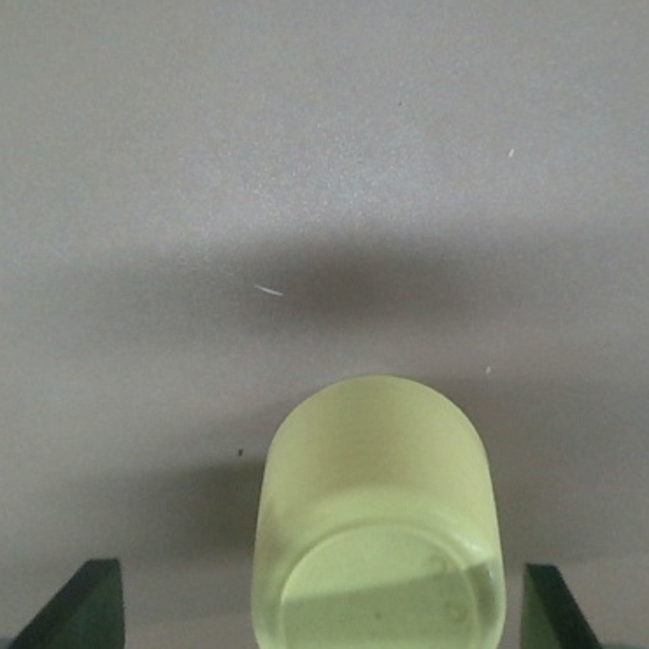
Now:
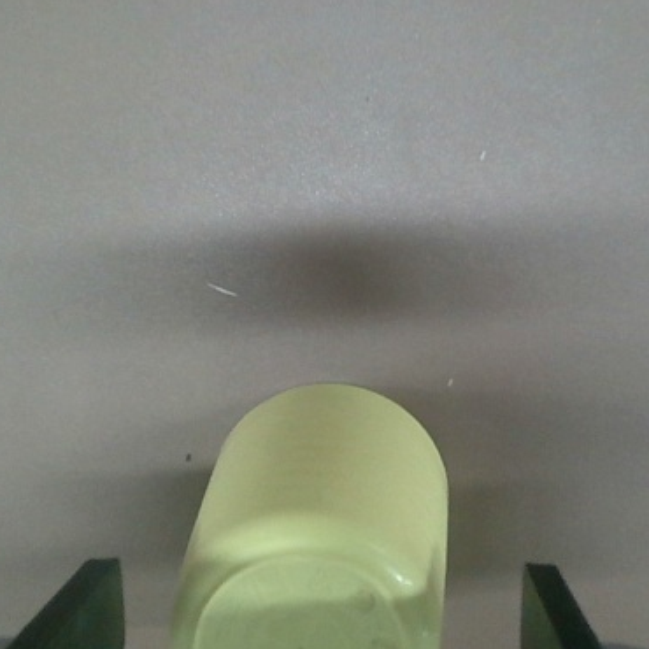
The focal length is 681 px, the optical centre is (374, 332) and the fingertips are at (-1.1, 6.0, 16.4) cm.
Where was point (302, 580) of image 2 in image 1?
[378, 549]
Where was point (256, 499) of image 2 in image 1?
[329, 477]
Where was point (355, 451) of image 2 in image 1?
[412, 434]
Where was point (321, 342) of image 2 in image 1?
[365, 337]
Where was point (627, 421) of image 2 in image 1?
out of view
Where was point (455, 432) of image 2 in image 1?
[494, 420]
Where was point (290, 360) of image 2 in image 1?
[336, 355]
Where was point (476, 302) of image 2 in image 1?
[510, 293]
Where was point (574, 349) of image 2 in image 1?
[604, 335]
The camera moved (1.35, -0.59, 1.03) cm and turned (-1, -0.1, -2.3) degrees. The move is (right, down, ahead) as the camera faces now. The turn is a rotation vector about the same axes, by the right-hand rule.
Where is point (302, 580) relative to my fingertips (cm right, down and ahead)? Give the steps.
In image 1: (378, 549)
Lens distortion: small
Corrected for the turn = (378, 549) rotated by (1, 0.1, 2.3) degrees = (371, 536)
Shift in x = 371 - 302 = 69 px
Pixels from centre = 371 - 374 = -3 px
Depth = (focal length × move right - pixels from centre × move ahead) / shift = (681 × 1.35 - (-3) × 1.03) / 69 = (919.35 - (-3.09)) / 69 = 922.44 / 69 = 13.4 cm
Right of the camera = (x - centre x) × depth / focal length = (302 - 374) × 13.4 / 681 = -1.4 cm
Down from the camera = (y - centre y) × depth / focal length = (580 - 332) × 13.4 / 681 = 4.9 cm
Offset = (right, down, depth) - fingertips = (-1.4, 4.9, 13.4) - (-1.1, 6.0, 16.4) = (-0.3, -1.1, -3.0) cm
If I closed now, would that point be between the fingertips? maybe
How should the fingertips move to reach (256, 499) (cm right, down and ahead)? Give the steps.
In image 1: (329, 477)
Lens distortion: small
Corrected for the turn = (329, 477) rotated by (1, 0.1, 2.3) degrees = (325, 463)
Shift in x = 325 - 256 = 69 px
Pixels from centre = 325 - 374 = -49 px
Depth = (focal length × move right - pixels from centre × move ahead) / shift = (681 × 1.35 - (-49) × 1.03) / 69 = (919.35 - (-50.47)) / 69 = 969.82 / 69 = 14.1 cm
Right of the camera = (x - centre x) × depth / focal length = (256 - 374) × 14.1 / 681 = -2.4 cm
Down from the camera = (y - centre y) × depth / focal length = (499 - 332) × 14.1 / 681 = 3.5 cm
Offset = (right, down, depth) - fingertips = (-2.4, 3.5, 14.1) - (-1.1, 6.0, 16.4) = (-1.3, -2.5, -2.3) cm
If I closed now, would that point be between the fingertips? no
